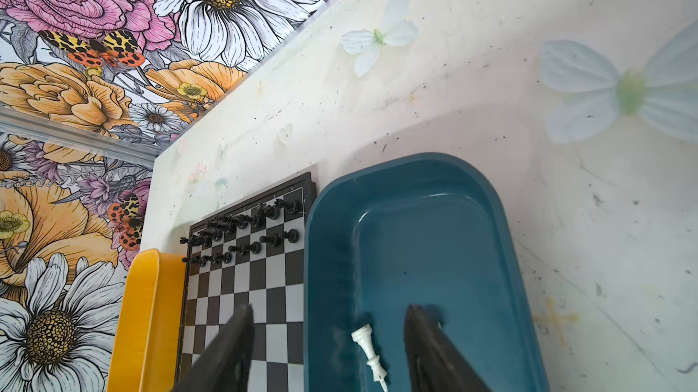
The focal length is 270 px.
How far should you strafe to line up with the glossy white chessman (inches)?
1.3 to the right
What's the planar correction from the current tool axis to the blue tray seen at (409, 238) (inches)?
3.1 to the right, 3.3 down
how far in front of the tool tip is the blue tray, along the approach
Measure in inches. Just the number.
5.4
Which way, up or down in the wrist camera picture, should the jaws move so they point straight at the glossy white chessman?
down
